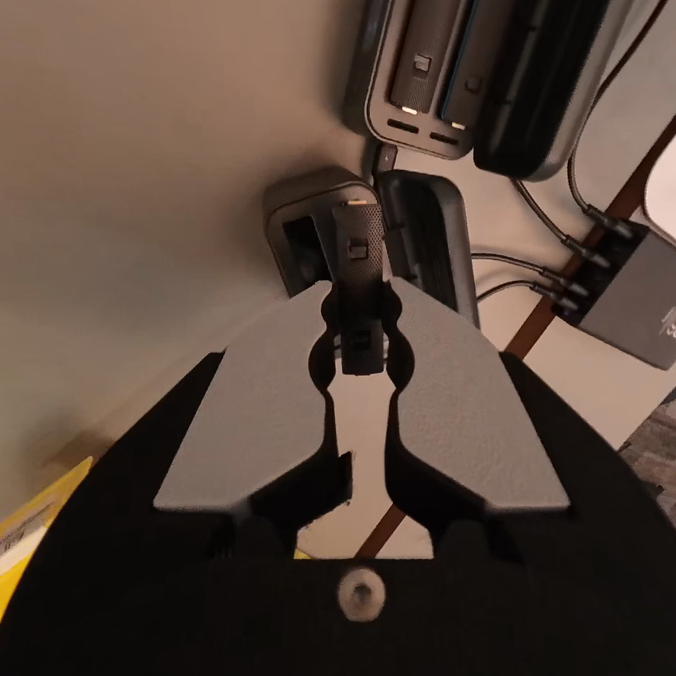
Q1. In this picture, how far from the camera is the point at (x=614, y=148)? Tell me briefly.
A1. Around 211 mm.

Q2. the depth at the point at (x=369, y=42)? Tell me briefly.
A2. Looks like 142 mm.

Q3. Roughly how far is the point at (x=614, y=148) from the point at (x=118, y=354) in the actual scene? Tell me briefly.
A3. They're about 297 mm apart.

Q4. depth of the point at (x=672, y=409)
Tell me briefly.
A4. Looks like 1490 mm.

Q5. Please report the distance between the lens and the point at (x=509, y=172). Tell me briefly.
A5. About 133 mm from the camera.

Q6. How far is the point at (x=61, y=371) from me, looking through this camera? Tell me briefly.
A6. Depth: 224 mm.

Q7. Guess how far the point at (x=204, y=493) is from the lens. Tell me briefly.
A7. 68 mm.

